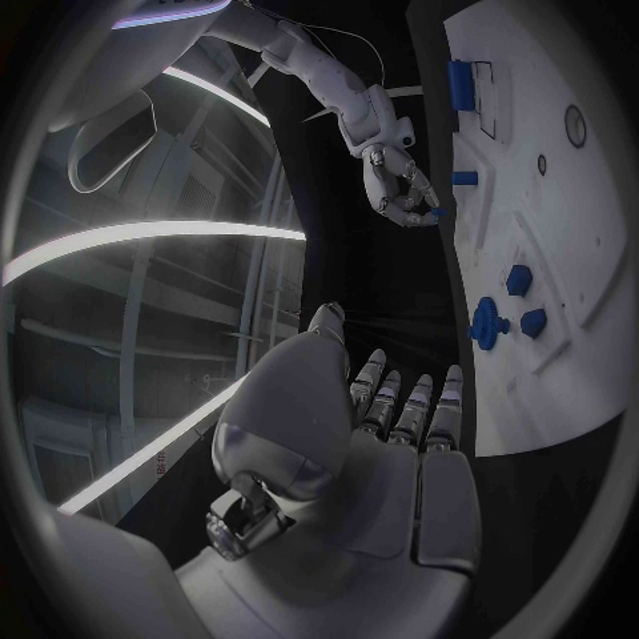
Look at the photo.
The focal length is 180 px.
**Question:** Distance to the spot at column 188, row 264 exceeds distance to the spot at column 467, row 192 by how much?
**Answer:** The additional distance from the camera to the spot at column 188, row 264, beyond the spot at column 467, row 192, is 5.2ft.

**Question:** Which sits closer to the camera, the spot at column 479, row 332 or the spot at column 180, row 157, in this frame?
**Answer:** Looking at the spot at column 479, row 332 and the spot at column 180, row 157, what sits nearer the lens is the spot at column 479, row 332.

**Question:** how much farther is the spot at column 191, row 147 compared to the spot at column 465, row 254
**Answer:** The depth of the spot at column 191, row 147 exceeds that of the spot at column 465, row 254 by 4.8ft.

